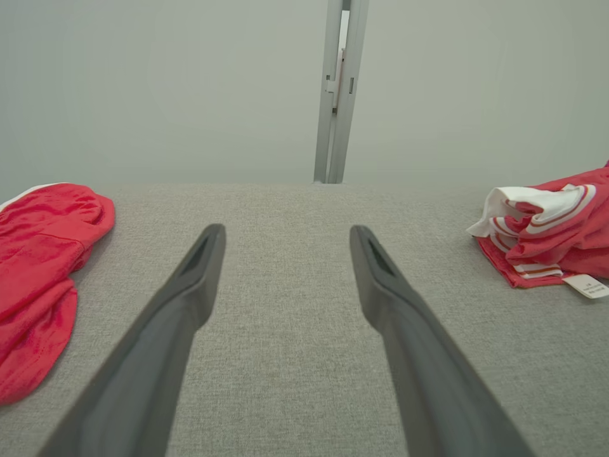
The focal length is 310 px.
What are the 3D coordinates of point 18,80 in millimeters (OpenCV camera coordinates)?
(-637, -329, 609)

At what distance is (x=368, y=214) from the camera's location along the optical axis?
40.9cm

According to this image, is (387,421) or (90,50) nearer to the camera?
(387,421)

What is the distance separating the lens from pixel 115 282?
27.1 centimetres

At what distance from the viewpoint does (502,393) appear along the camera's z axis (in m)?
0.221

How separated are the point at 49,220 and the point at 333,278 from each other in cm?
30.9

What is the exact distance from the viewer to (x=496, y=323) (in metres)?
0.269

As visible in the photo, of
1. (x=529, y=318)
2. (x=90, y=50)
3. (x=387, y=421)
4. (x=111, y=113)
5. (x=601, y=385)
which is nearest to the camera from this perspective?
(x=387, y=421)

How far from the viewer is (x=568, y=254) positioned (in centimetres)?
31.3

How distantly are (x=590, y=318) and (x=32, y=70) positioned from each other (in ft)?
3.274

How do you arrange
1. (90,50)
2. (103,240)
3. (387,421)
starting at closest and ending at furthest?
(387,421)
(103,240)
(90,50)

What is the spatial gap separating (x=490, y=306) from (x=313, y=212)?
8.29 inches

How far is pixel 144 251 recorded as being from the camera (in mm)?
311

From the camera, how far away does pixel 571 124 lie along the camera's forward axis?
0.859m

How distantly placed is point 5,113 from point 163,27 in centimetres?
42.9

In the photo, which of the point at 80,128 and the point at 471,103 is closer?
the point at 80,128

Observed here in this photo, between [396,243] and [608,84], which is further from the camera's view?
[608,84]

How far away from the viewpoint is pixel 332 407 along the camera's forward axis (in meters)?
0.203

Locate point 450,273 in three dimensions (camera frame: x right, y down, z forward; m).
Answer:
(0.141, 0.043, 0.315)

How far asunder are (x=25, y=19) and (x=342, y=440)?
895 millimetres

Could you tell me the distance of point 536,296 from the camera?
0.981 feet

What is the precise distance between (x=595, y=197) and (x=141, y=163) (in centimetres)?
82.4

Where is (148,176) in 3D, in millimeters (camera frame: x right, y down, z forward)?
(-404, -136, 767)
